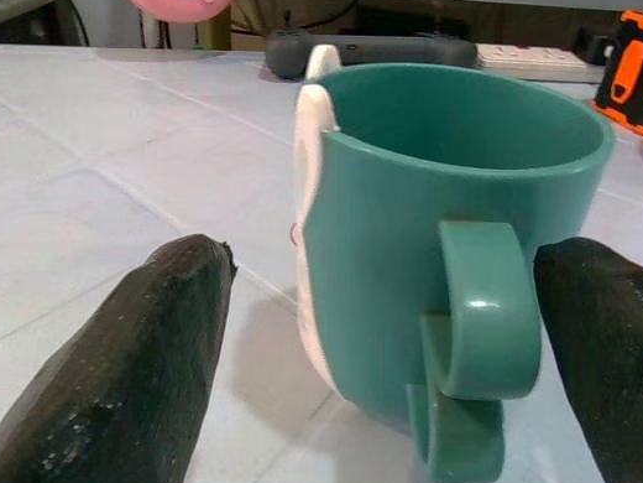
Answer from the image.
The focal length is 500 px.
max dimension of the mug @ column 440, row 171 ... 4.4 in
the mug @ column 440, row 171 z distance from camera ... 3.9 in
